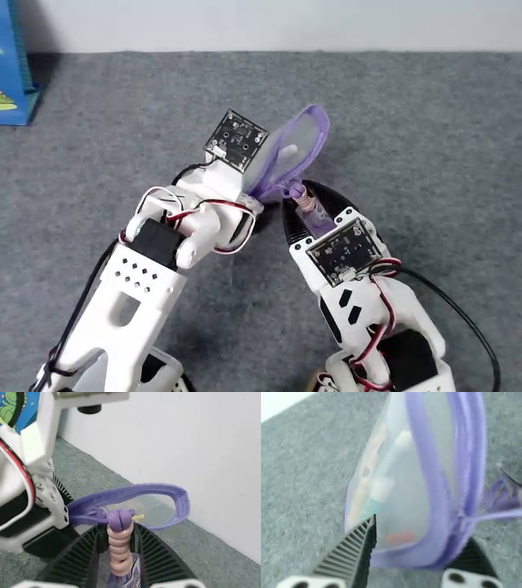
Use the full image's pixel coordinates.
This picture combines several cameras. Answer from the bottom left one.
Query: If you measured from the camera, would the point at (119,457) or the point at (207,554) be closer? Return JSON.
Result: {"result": "point at (207,554)"}
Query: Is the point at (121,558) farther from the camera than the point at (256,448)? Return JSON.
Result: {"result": false}
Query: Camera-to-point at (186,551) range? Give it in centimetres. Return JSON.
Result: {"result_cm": 42.3}
